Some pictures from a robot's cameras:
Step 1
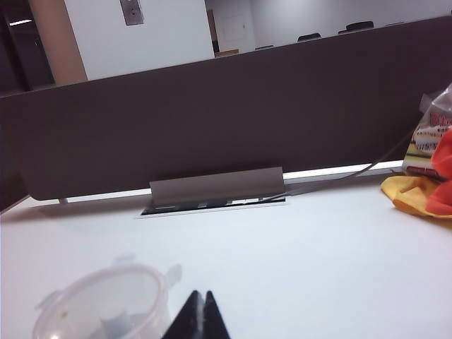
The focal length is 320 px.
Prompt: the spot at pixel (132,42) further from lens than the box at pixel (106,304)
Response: yep

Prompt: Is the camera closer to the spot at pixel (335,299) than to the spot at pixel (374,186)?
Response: yep

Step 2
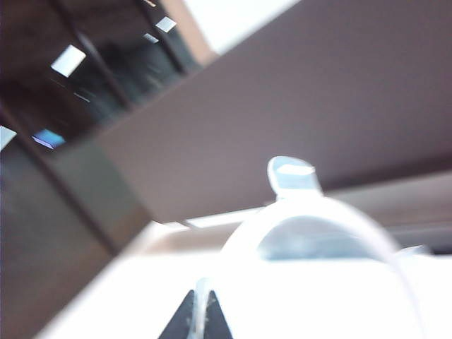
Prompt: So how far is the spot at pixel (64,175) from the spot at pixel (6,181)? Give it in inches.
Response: about 16.5in

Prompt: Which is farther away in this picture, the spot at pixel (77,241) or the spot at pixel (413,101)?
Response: the spot at pixel (77,241)

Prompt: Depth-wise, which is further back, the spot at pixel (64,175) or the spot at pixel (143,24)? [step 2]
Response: the spot at pixel (143,24)

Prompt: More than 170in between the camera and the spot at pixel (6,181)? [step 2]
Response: nope

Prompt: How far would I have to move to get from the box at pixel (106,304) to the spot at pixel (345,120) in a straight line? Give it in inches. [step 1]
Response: about 25.6in

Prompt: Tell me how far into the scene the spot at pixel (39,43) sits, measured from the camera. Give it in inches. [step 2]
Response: about 119.4in

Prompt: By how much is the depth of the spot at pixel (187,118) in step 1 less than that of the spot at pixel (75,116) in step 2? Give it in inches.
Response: 91.8in

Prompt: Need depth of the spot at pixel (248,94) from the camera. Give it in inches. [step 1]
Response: about 31.4in

